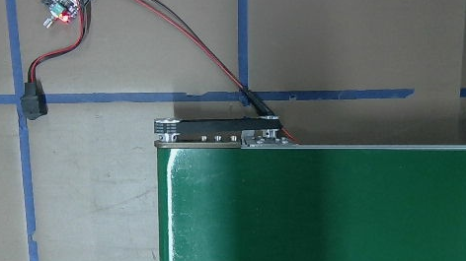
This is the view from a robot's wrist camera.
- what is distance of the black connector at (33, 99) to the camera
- around 47.3 centimeters
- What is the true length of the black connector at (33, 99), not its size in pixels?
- around 3.8 centimeters
